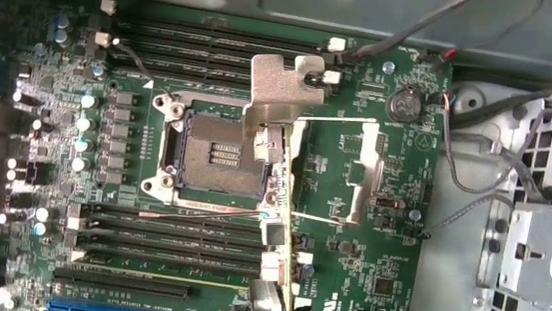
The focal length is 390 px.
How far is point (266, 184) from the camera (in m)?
0.261
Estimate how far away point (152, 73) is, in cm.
25.7
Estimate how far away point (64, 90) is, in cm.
25.8
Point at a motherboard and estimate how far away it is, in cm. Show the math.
Pixel: (140, 229)
Endpoints: (3, 203), (416, 266)
Span in pixels = sqrt((416 - 3)^2 + (266 - 203)^2) = 418 px
Physical span: about 27.4 cm
Depth = focal length * physical span / span in pixels = 390 * 27.4 / 418 = 25.6 cm
